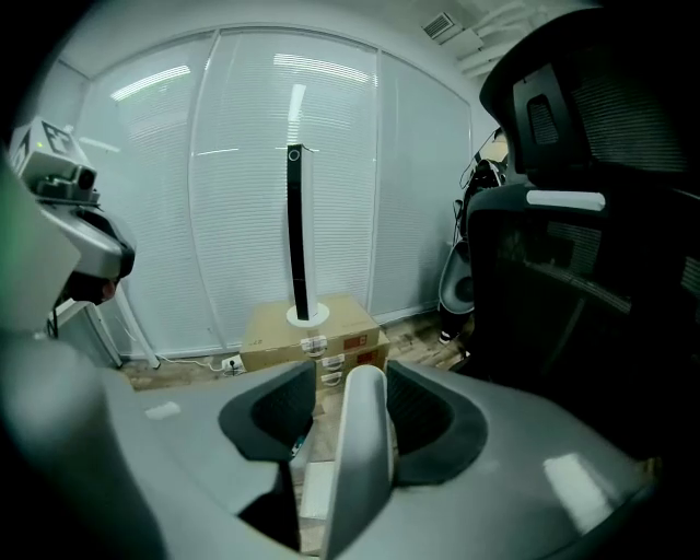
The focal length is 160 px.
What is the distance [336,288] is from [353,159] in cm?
88.4

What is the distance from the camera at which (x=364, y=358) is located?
877 millimetres

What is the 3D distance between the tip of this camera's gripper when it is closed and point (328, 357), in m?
0.767

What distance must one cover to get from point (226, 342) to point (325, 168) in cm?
137.5

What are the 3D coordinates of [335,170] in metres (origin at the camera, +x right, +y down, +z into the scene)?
(-0.083, -0.679, 0.906)

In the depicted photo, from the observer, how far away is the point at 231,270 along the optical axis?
0.891m

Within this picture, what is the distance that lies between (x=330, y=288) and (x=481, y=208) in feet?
3.370

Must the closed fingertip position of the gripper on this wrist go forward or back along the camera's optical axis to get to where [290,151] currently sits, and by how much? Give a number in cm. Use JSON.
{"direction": "forward", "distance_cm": 43.5}

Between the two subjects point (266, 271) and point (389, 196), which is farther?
point (389, 196)

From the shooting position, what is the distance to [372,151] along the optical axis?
0.937 meters

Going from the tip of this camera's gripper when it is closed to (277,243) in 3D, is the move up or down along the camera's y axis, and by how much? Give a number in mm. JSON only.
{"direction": "up", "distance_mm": 279}

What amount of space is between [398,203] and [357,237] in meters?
0.427

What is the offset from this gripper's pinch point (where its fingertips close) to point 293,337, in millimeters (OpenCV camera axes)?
(-257, 219, 644)

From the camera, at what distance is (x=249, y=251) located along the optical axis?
0.899 m

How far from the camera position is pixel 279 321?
86.7cm

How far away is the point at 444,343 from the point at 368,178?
1.397 metres

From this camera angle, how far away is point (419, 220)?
1.281 metres

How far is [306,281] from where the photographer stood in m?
0.773

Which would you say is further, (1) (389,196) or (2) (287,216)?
(1) (389,196)

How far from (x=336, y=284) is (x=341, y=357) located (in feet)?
1.721

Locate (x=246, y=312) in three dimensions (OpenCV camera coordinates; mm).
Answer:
(-693, 215, 1014)

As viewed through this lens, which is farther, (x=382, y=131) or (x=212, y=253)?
(x=382, y=131)

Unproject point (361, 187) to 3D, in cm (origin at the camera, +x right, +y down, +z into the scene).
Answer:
(8.3, -61.2, 100.4)

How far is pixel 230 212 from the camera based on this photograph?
782 mm

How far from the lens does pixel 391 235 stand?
1.224 m
